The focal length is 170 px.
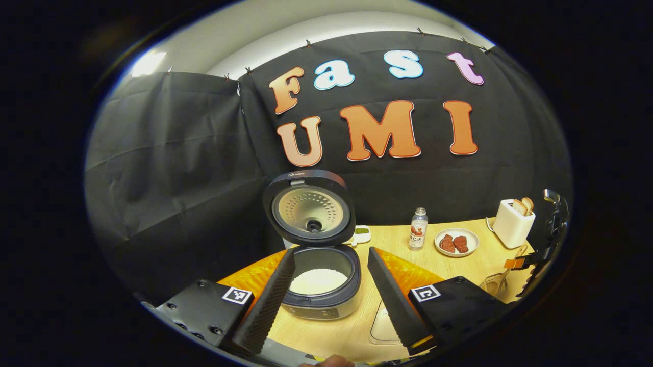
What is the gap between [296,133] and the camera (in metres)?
0.953

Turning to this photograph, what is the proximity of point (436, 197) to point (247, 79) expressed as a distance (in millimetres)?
1651

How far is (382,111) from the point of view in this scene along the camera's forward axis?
0.656m

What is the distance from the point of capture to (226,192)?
2.736 ft

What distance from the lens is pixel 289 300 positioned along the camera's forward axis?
260 mm

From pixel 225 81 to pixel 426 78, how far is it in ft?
4.614

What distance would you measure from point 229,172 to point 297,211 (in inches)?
27.95

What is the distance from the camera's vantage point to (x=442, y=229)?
603mm

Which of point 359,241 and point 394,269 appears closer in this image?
point 394,269

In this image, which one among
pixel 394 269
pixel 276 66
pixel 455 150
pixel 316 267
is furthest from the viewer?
pixel 276 66

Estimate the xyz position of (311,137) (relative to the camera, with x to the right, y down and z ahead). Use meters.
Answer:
(-0.080, -0.322, 0.904)

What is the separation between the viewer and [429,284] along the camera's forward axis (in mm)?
70

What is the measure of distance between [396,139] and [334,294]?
71.1 cm

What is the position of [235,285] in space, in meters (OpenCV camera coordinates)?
(-0.057, 0.071, 0.074)

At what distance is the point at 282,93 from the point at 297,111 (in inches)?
8.63

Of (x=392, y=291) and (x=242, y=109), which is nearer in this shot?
(x=392, y=291)

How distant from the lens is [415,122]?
1.957 ft

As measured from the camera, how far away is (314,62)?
719 millimetres

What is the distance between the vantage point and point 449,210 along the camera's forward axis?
617 millimetres

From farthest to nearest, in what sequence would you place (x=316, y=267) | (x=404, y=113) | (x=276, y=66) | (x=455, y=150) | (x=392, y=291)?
(x=276, y=66), (x=404, y=113), (x=455, y=150), (x=316, y=267), (x=392, y=291)

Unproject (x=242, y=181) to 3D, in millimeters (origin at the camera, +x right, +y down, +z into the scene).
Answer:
(-545, -41, 971)

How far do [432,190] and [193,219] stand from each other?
115.8 centimetres

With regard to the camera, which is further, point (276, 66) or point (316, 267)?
point (276, 66)
